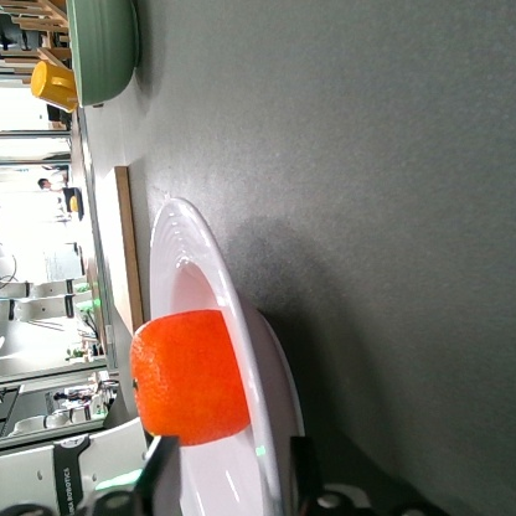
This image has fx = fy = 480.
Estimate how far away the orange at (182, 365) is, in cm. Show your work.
Actual size ≈ 6.2 cm
Edges: (171, 315), (201, 443)
Apparent size = √((201 − 171)² + (443 − 315)²) = 131 px
Depth = focal length × actual size / apparent size = 480 × 6.2 / 131 = 22.7 cm
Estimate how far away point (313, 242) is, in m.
0.17
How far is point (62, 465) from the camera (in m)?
0.73
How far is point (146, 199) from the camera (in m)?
0.51
